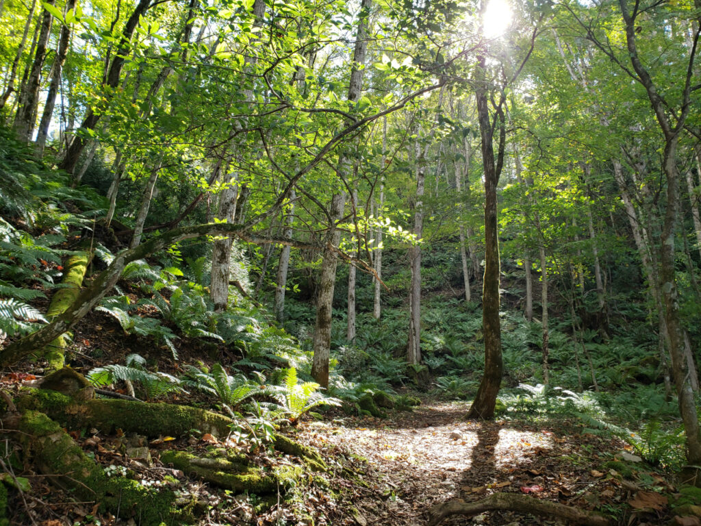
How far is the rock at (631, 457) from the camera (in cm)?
335.4
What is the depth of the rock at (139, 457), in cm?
262.3
